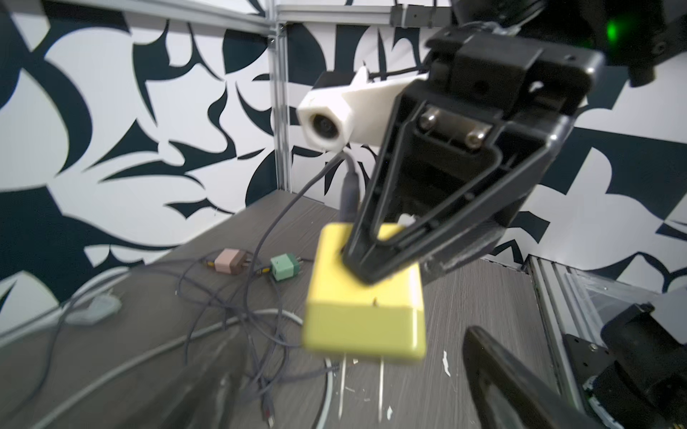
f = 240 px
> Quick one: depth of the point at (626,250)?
517 millimetres
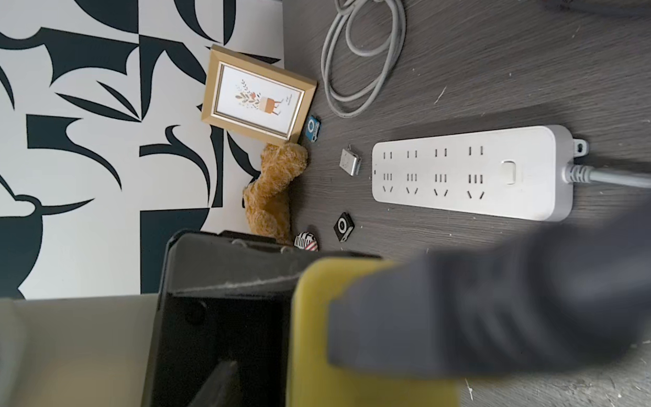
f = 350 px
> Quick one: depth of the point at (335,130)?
598 millimetres
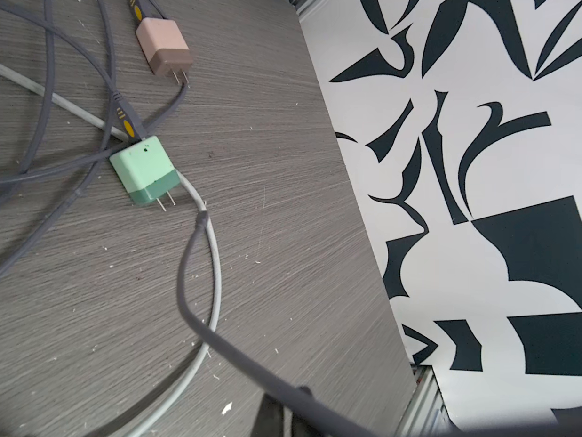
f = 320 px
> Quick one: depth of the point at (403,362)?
587 millimetres
